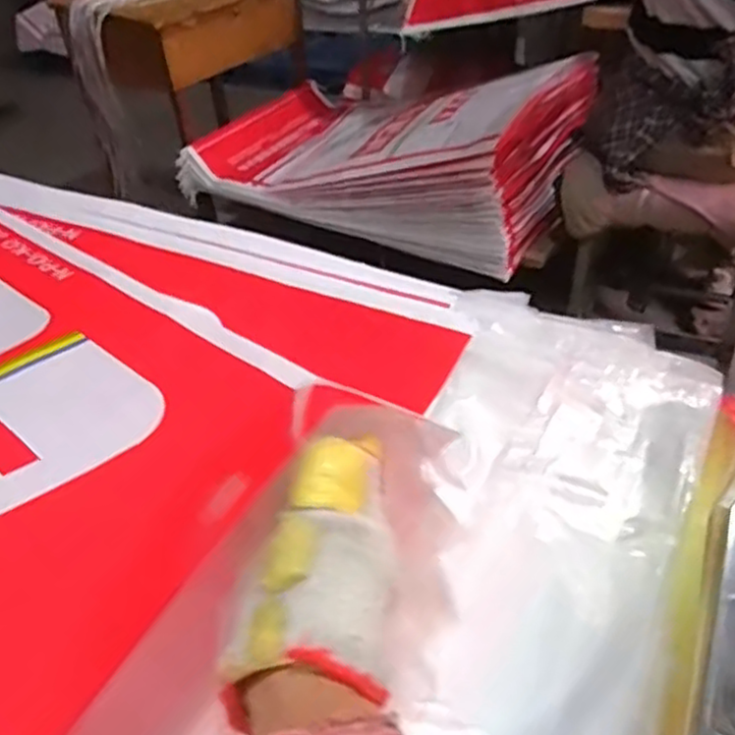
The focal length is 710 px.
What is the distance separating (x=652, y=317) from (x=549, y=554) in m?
1.599

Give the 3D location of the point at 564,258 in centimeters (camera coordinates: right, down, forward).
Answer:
(43.6, -24.1, 158.3)

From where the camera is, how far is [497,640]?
39.1cm

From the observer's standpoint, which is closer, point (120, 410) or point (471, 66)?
point (120, 410)

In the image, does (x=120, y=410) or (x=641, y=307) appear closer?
(x=120, y=410)

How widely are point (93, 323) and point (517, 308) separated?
352 mm

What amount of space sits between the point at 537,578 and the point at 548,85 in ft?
4.631

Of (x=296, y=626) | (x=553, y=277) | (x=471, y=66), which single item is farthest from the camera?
(x=471, y=66)

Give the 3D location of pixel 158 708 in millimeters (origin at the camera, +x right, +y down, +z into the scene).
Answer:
(-96, 156, 322)

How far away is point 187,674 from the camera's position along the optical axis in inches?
12.93

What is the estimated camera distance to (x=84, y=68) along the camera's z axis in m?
1.931

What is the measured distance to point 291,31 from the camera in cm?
218.0

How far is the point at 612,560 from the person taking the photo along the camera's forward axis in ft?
1.397

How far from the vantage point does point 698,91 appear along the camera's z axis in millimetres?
1250

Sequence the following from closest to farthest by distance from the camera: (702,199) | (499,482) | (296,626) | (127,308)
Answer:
1. (296,626)
2. (499,482)
3. (127,308)
4. (702,199)

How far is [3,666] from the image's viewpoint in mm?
343

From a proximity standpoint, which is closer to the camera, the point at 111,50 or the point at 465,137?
the point at 465,137

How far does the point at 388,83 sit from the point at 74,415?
197.9 cm

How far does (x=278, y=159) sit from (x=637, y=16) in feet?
3.419

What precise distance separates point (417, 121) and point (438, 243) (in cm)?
33.8

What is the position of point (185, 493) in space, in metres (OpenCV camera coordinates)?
(-0.110, 0.076, 0.426)

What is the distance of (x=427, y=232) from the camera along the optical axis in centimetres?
161.6

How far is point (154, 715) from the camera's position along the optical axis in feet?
1.052
